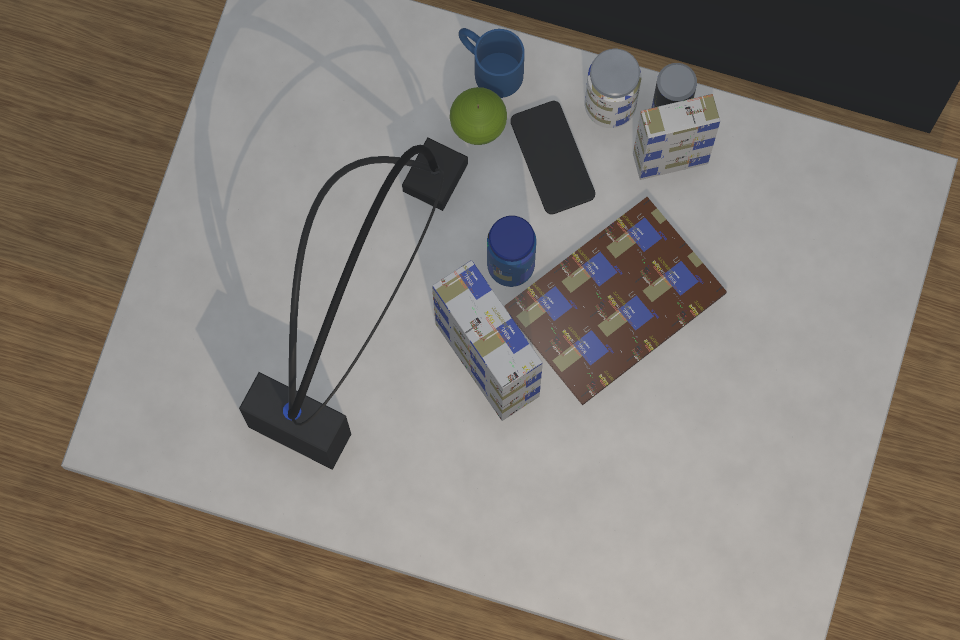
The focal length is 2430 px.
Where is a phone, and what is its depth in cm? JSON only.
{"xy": [552, 157], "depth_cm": 331.5}
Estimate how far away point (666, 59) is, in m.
4.061
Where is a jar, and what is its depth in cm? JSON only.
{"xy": [511, 251], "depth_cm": 314.9}
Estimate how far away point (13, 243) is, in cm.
399.0
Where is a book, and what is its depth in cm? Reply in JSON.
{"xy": [615, 300], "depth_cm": 326.3}
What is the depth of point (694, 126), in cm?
313.9
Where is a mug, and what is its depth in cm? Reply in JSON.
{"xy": [496, 60], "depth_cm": 335.3}
